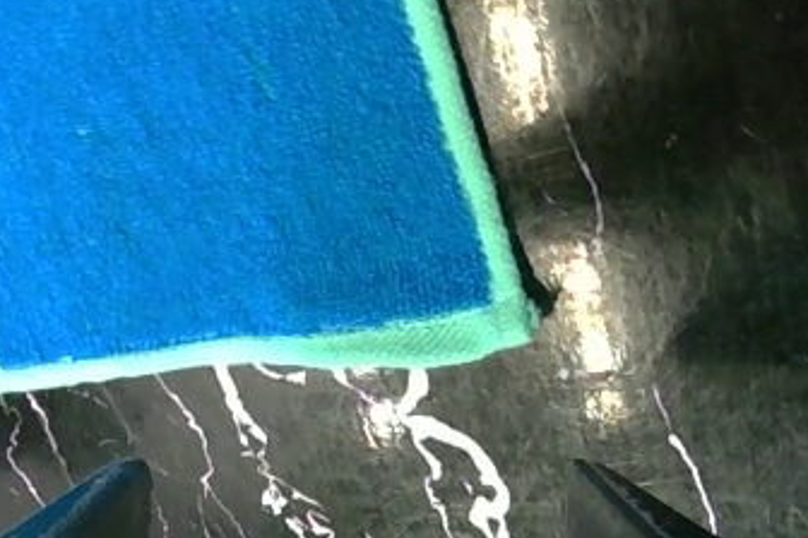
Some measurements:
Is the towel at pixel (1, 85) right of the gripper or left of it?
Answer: left
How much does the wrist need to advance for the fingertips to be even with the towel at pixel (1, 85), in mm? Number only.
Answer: 100
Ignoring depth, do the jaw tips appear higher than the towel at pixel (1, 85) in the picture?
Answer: no
